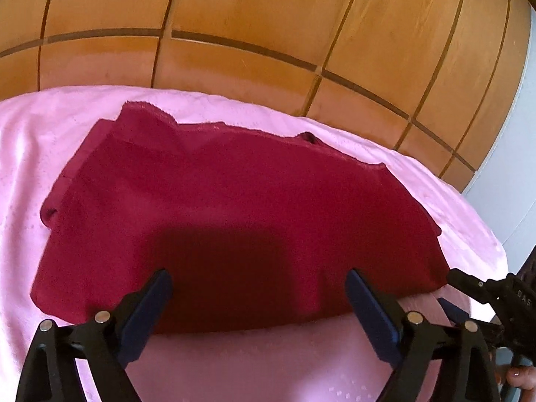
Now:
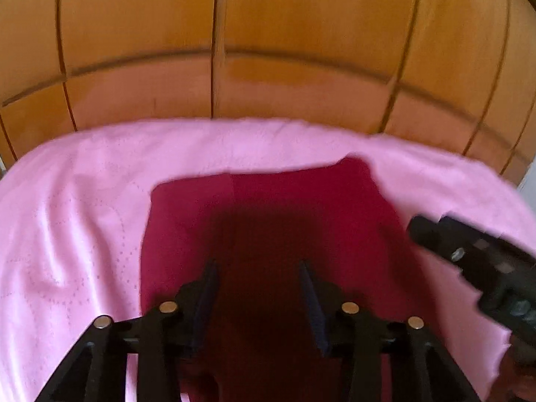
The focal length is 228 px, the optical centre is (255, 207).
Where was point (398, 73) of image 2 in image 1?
[324, 63]
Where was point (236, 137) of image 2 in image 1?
[164, 98]
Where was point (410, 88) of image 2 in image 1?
[336, 78]
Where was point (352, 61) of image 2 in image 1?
[280, 49]
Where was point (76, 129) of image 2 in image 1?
[39, 89]
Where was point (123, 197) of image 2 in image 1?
[62, 125]
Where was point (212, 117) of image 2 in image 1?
[151, 89]
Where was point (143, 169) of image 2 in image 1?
[83, 110]
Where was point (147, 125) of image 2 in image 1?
[96, 87]
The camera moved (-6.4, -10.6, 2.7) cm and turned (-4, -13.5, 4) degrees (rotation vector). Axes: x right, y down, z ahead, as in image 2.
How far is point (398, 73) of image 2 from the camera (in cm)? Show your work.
In image 1: (324, 63)
Lens distortion: too large to triangulate
Depth: about 34.5 cm
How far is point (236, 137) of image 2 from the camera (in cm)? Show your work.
In image 1: (164, 98)
Lens distortion: too large to triangulate
Depth: about 35.0 cm
